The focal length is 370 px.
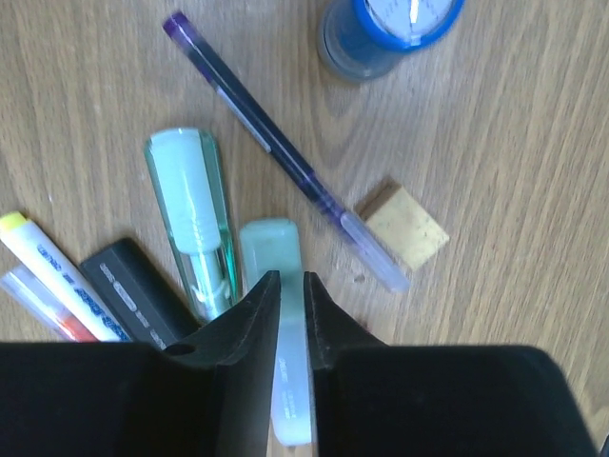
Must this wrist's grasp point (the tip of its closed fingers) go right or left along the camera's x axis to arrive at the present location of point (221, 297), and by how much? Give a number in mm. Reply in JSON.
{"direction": "left", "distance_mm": 31}

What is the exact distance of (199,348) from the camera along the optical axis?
0.075m

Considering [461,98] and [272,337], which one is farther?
[461,98]

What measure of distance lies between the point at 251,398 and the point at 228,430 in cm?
1.6

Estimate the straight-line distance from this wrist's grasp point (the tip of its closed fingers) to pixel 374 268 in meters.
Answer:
0.040

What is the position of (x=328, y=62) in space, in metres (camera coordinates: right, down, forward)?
(0.008, -0.064, 0.139)

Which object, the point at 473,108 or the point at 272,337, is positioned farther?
the point at 473,108

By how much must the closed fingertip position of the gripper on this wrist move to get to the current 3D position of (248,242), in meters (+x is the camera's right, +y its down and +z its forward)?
(-0.017, -0.015, 0.001)

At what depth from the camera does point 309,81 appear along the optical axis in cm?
14.9

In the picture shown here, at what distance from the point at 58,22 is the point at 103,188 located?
6.3 centimetres

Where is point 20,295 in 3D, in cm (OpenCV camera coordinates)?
(-12.6, 2.7, 16.2)

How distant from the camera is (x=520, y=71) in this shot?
0.152 meters

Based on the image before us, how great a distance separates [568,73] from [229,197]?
152 mm

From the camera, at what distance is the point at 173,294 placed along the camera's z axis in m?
0.170

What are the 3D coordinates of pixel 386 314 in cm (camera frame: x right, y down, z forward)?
(3.9, 4.0, 18.3)

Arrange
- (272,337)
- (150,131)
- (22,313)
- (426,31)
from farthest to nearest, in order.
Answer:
1. (22,313)
2. (150,131)
3. (272,337)
4. (426,31)

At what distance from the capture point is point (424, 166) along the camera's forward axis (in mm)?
162

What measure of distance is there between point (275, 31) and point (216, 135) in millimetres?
46

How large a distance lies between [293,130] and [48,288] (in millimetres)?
128

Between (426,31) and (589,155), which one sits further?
(589,155)

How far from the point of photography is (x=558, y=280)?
18.4 cm

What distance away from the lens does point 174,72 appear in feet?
0.474

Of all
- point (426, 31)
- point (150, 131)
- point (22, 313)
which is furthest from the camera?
point (22, 313)

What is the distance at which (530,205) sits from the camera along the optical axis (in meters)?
0.170

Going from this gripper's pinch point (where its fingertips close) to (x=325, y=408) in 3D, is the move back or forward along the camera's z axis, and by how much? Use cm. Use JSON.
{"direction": "back", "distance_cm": 9.7}

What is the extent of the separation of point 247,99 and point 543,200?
5.49 inches

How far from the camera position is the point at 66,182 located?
154 mm
